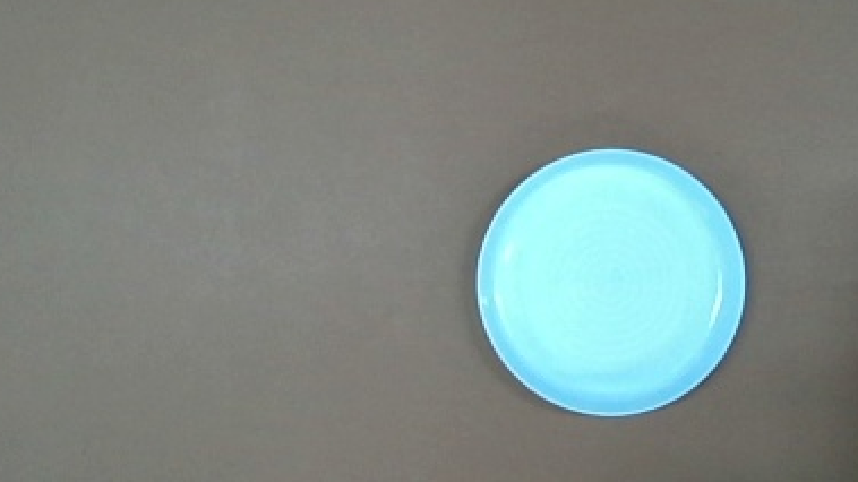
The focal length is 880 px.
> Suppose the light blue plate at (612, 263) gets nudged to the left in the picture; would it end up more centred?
Yes.
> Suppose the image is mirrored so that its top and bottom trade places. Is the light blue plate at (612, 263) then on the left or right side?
Right.
